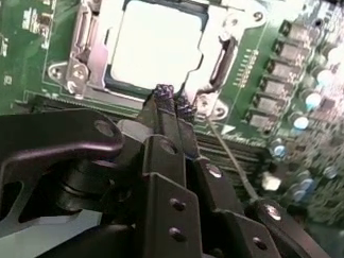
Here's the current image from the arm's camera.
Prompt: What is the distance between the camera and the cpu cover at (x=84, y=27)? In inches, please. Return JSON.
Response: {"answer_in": 8.3}

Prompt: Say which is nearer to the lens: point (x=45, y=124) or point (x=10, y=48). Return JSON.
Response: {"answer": "point (x=45, y=124)"}

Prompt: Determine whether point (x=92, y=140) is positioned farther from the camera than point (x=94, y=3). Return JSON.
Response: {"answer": false}

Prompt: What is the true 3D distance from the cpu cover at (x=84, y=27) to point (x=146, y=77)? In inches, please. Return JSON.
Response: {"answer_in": 1.6}

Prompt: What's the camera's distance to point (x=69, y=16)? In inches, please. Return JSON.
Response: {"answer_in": 8.4}

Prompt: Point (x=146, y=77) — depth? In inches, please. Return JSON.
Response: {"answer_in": 8.8}

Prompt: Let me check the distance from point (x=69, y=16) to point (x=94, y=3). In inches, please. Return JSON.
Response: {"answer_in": 0.6}

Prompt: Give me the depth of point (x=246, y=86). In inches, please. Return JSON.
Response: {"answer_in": 9.4}

